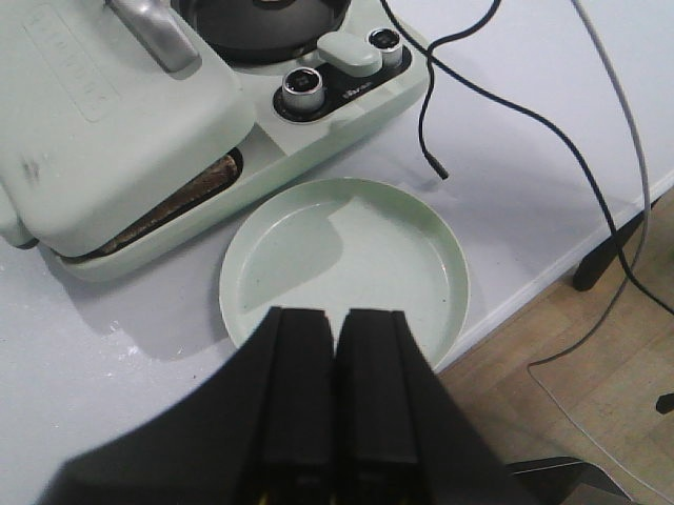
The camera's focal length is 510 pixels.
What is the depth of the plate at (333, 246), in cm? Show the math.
Physical size ≈ 18.3 cm
Edge pixels: (225, 254), (467, 280)
Size in pixels = √((467 - 225)² + (280 - 254)²) = 243 px
Depth = focal length × physical size / size in pixels = 510 × 18.3 / 243 = 38.4 cm
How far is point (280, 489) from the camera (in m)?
0.07
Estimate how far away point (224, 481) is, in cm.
6.1
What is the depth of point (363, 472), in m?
0.07
